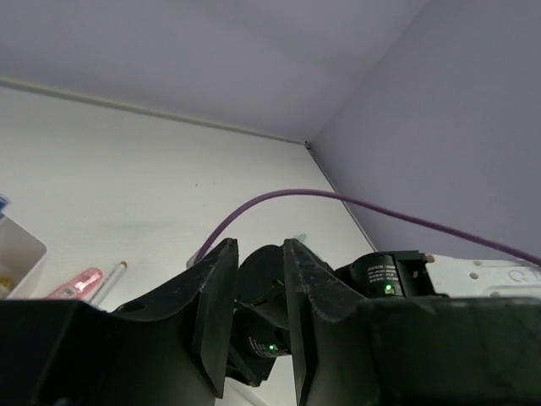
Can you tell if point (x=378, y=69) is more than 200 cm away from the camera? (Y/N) N
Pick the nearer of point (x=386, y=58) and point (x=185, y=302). point (x=185, y=302)
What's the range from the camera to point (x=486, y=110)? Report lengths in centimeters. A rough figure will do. 73
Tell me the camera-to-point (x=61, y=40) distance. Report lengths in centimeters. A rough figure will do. 55
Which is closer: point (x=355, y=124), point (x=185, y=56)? point (x=185, y=56)
